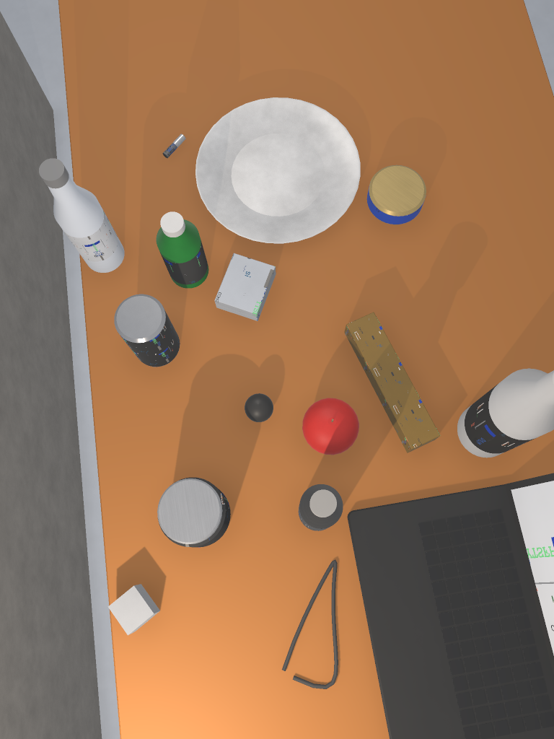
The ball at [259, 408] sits 0.890 m from the camera.
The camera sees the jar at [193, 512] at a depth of 0.798 m.
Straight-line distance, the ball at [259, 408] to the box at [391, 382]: 0.183 m.
